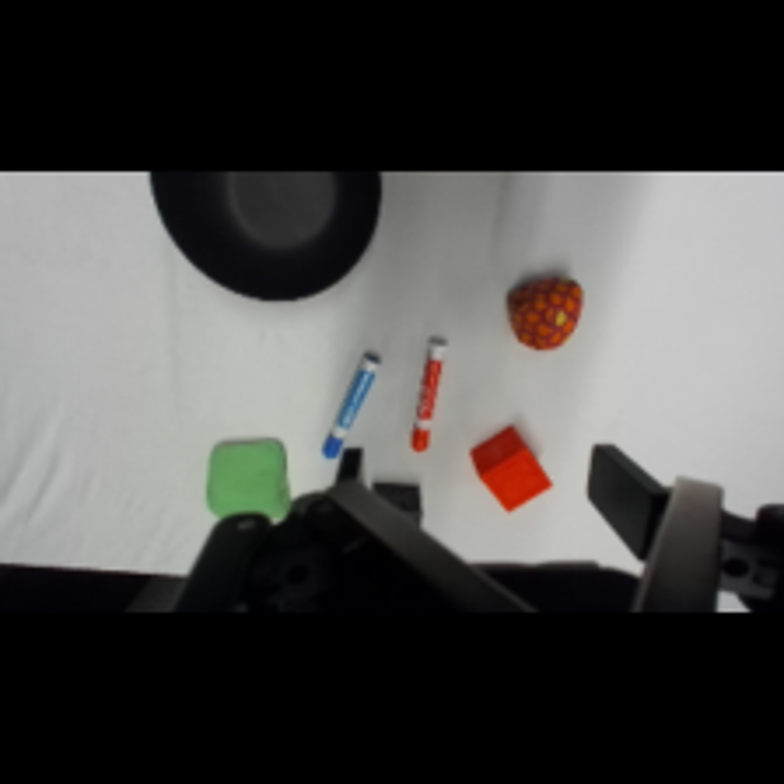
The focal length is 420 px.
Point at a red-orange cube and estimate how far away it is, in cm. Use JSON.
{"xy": [509, 467], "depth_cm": 43.3}
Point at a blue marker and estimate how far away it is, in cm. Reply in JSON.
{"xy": [351, 404], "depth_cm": 43.8}
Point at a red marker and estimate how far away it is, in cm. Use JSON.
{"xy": [428, 393], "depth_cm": 43.4}
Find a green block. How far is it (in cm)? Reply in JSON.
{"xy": [246, 477], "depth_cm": 45.3}
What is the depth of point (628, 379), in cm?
44.8
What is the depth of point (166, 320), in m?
0.418
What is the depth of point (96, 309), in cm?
41.4
